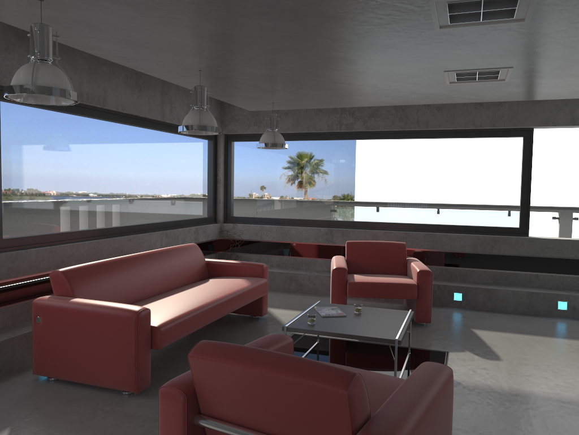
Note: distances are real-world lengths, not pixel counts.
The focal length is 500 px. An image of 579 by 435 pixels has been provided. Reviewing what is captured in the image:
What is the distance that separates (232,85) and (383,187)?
130 inches

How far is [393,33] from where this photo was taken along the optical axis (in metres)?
3.37

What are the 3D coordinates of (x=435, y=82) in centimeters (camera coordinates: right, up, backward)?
(143, 132, -492)

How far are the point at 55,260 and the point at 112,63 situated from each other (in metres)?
2.32

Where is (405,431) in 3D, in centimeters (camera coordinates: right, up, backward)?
(46, -84, -197)

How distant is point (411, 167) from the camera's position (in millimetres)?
7490

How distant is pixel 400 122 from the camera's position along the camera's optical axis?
7.33 metres

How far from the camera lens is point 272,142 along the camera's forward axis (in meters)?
6.11

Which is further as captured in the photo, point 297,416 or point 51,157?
point 51,157

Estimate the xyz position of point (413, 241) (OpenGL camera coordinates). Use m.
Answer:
(1.81, -0.35, -7.36)

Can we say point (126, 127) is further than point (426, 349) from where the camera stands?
Yes

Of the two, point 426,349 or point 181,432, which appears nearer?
point 181,432

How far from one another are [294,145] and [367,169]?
1.26 meters

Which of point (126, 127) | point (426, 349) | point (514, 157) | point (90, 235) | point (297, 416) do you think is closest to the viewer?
point (297, 416)

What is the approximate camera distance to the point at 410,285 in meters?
5.78

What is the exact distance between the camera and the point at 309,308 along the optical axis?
483 cm

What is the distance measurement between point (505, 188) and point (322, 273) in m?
2.89

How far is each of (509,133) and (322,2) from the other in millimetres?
5047

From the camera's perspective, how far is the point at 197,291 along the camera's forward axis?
16.9ft

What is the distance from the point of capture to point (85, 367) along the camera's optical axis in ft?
12.8

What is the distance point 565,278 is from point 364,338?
162 inches

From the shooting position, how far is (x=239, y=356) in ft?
7.13

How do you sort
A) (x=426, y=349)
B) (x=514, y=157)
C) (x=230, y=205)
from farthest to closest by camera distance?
1. (x=230, y=205)
2. (x=514, y=157)
3. (x=426, y=349)
